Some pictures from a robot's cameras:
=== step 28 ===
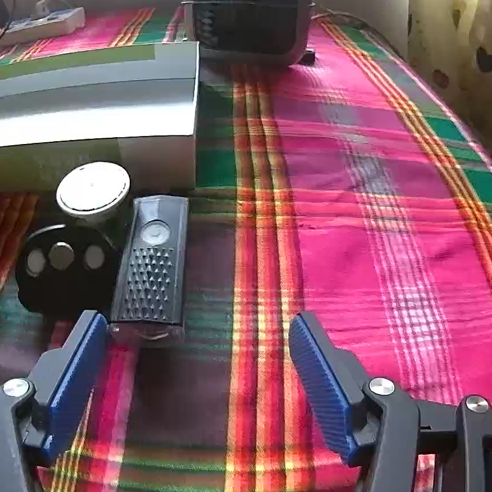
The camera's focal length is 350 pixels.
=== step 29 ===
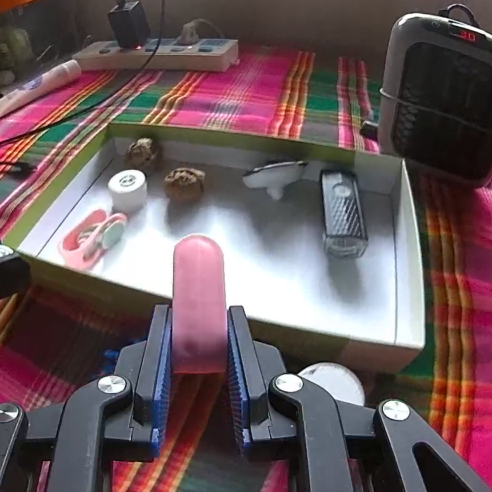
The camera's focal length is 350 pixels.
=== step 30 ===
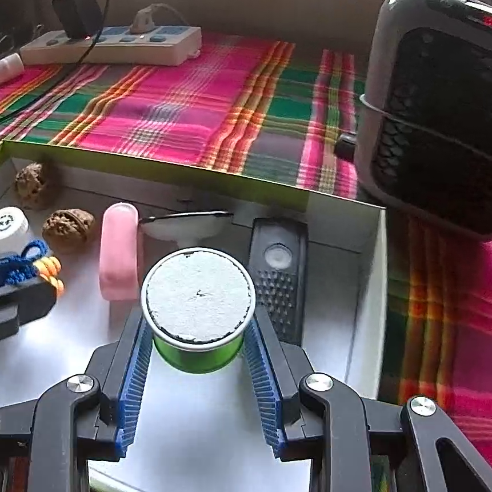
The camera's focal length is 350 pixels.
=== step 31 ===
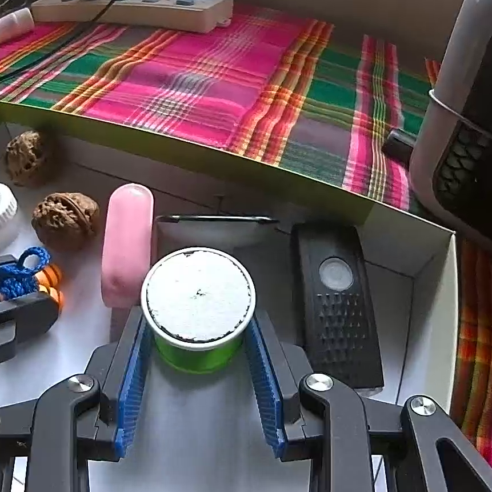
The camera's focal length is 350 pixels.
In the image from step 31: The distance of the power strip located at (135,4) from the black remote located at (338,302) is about 34.3 centimeters.
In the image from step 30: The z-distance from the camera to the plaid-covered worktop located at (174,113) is 27.5 centimeters.
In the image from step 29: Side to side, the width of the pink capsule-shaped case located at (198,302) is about 1.7 centimeters.
